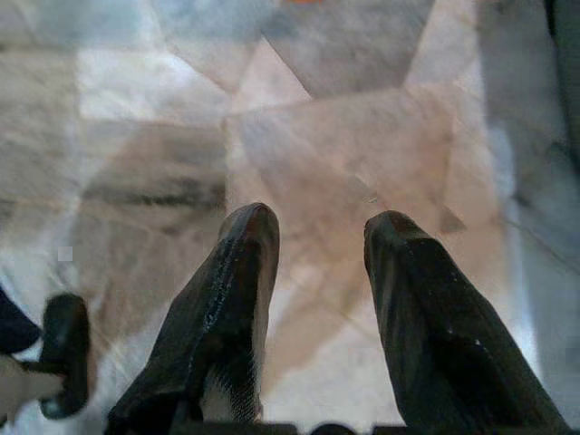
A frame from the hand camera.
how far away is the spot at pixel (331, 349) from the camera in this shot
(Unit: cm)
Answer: 63 centimeters
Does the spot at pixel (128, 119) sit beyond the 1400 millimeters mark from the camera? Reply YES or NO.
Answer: NO
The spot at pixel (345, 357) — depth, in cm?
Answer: 63 centimeters
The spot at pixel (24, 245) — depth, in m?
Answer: 0.63 meters
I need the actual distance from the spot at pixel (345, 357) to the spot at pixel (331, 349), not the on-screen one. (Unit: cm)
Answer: 3 centimeters
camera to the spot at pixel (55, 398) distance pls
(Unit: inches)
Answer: 22 inches
